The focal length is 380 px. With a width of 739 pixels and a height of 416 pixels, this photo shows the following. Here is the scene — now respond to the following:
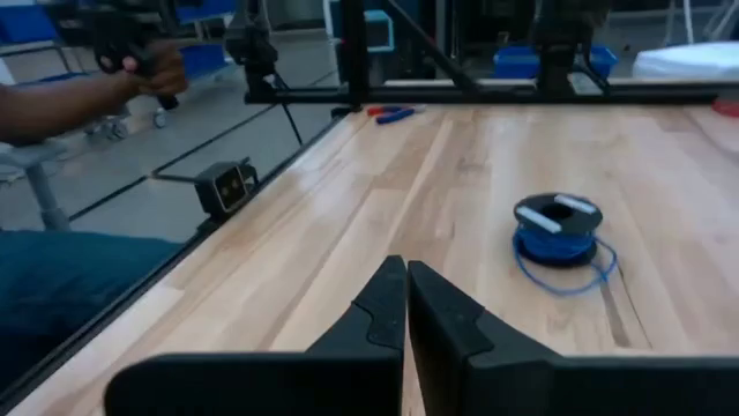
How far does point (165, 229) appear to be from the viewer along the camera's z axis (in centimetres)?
194.4

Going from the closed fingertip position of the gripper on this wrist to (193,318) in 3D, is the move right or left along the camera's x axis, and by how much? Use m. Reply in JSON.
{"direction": "left", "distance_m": 0.151}

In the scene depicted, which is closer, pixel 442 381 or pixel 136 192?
pixel 442 381

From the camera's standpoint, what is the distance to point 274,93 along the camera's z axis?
2.713ft

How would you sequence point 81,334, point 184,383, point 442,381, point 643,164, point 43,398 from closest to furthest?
1. point 184,383
2. point 442,381
3. point 43,398
4. point 81,334
5. point 643,164

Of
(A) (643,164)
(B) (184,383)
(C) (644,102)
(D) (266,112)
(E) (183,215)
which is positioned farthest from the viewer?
(D) (266,112)

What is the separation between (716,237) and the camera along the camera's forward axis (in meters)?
0.317

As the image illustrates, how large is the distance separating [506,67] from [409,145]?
5.374ft

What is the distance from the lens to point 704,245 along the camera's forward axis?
1.017 ft

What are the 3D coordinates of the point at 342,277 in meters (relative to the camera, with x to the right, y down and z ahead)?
(-0.024, 0.057, 0.317)

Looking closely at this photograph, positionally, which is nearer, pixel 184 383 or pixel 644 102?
pixel 184 383

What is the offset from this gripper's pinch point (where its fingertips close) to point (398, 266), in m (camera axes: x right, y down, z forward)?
(-0.003, -0.004, -0.011)

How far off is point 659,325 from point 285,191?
382 mm

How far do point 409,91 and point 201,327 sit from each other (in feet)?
1.976

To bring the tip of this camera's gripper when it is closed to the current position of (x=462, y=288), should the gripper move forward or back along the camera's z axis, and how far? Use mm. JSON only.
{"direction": "forward", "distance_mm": 185}

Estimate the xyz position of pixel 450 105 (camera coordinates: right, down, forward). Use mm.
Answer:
(148, -195, 694)

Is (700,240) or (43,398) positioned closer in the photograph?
(43,398)

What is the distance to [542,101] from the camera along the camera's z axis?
0.654 metres

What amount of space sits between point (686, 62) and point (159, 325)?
185.3cm

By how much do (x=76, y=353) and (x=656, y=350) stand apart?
39.9cm

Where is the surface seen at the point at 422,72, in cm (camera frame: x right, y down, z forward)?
(33.8, -91.8, 247.9)

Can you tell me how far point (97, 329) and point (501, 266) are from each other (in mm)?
327

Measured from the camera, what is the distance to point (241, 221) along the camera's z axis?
40.9 centimetres

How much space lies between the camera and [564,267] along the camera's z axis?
302mm

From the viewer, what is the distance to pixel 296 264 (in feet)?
1.109

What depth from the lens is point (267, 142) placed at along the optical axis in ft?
9.442

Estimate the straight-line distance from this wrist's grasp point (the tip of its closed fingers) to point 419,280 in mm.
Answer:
20
